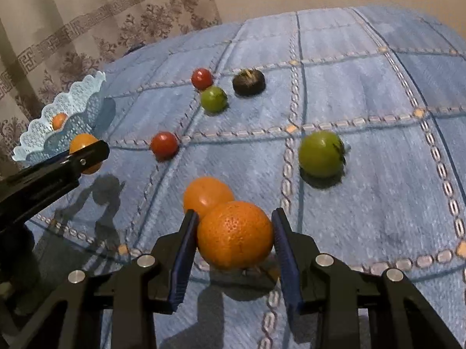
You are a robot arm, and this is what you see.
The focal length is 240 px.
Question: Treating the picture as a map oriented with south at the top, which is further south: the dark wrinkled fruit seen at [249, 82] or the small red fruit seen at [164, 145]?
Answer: The dark wrinkled fruit

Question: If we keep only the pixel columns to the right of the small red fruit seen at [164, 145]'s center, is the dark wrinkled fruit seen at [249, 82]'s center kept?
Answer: Yes

